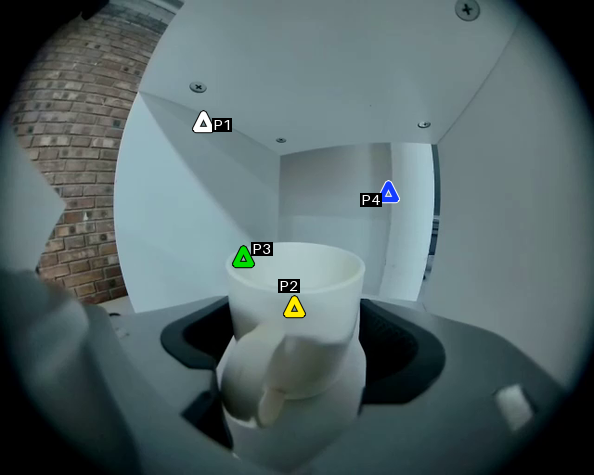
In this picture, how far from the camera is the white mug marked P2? 63 millimetres or so.
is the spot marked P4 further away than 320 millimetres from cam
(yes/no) No
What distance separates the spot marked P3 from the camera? 99 millimetres, roughly.
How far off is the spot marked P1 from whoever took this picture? About 104 millimetres from the camera.
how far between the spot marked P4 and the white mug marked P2 Somewhere around 285 millimetres.
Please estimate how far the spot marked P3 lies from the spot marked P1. approx 144 millimetres
